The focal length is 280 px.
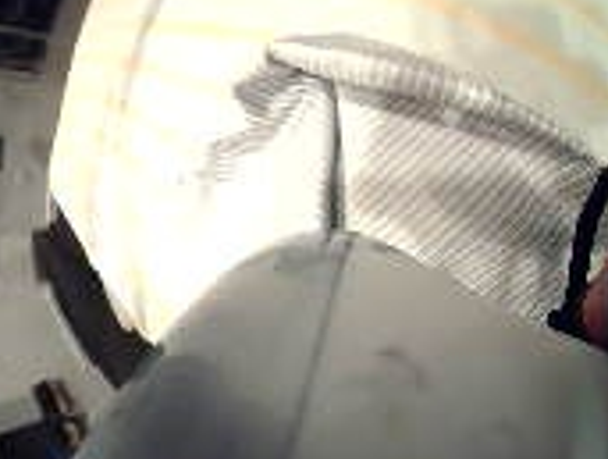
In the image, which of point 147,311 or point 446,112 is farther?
point 147,311

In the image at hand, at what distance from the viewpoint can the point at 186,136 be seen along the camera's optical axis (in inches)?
9.89

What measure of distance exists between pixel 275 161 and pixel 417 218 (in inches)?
4.18

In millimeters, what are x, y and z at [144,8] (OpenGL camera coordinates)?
(-217, 318, -277)

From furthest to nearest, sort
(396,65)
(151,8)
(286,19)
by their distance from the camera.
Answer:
1. (151,8)
2. (286,19)
3. (396,65)

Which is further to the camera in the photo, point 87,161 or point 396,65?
point 87,161

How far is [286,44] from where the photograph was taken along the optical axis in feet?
0.474

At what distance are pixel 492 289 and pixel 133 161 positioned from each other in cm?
38.3

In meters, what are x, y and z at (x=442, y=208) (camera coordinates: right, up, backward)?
(0.080, 0.012, -0.152)

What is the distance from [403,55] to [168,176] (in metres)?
0.245

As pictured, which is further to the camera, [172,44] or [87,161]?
[87,161]

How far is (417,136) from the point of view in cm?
15.2

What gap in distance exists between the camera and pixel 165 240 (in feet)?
0.931

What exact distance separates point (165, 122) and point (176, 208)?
0.098 metres

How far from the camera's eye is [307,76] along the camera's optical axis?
16.9cm

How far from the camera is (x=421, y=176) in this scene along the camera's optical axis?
155mm

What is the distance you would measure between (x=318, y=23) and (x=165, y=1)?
0.800 ft

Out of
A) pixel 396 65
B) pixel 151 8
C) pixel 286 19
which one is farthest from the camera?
pixel 151 8

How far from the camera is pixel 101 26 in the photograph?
34.4 centimetres

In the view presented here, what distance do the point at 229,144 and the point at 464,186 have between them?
17.2 cm

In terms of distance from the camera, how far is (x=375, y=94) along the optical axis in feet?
0.522

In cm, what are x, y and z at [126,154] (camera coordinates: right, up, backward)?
(-23.4, 10.1, -31.1)

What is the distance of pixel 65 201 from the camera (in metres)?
0.459
